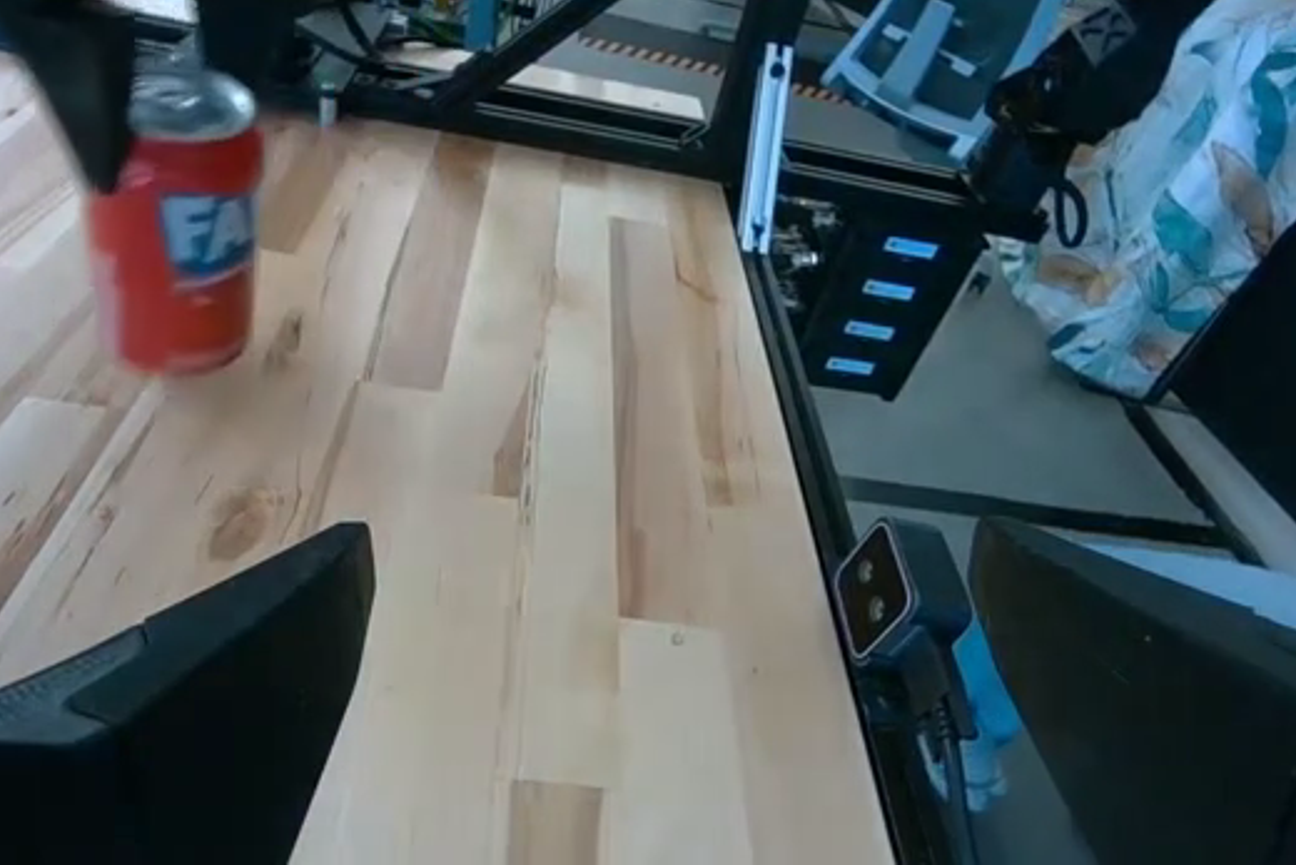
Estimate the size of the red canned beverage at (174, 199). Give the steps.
Actual span ≈ 12.4 cm
Edges: (161, 373), (184, 70)
Apparent span = √((184 - 161)² + (373 - 70)²) = 304 px
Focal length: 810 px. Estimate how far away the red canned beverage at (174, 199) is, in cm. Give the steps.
Depth = focal length × actual span / apparent span = 810 × 12.4 / 304 = 33.0 cm
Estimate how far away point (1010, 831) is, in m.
0.284
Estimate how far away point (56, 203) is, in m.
0.463
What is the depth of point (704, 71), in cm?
318.1
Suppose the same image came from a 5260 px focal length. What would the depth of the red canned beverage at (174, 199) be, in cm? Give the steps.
Depth = focal length × actual span / apparent span = 5260 × 12.4 / 304 = 214.6 cm
